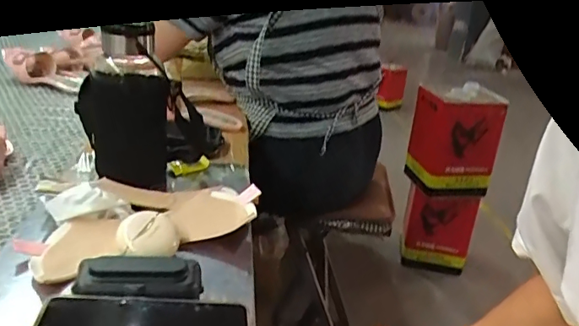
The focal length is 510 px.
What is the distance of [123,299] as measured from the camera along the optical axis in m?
0.42

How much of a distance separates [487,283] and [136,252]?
70.58 inches

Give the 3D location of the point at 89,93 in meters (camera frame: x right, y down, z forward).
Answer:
(-0.211, -0.074, 0.535)

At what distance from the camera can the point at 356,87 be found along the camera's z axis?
0.98 meters

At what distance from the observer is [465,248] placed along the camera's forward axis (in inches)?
77.72

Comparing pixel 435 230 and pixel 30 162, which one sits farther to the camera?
pixel 435 230

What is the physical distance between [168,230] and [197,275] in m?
0.07

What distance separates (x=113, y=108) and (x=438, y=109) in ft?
4.08

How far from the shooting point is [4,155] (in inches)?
27.69

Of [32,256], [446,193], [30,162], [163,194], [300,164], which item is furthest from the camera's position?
[446,193]

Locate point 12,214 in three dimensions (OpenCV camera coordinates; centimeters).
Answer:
(-32.6, 6.0, 59.4)

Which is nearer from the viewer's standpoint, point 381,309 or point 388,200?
point 388,200

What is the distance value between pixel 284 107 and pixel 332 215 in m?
0.29

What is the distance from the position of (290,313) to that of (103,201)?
1063mm

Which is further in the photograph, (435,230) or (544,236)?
(435,230)

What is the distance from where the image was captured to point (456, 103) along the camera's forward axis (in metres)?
1.65

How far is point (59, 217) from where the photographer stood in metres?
0.53

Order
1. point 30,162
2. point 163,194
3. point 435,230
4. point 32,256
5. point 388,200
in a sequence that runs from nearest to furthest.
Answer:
point 32,256
point 163,194
point 30,162
point 388,200
point 435,230

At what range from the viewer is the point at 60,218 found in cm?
53.2

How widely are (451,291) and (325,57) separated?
137.9cm

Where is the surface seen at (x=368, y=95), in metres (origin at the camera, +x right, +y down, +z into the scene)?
(0.162, -0.138, 1.038)

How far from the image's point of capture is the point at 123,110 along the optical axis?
0.59 m

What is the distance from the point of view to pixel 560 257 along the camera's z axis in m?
0.40
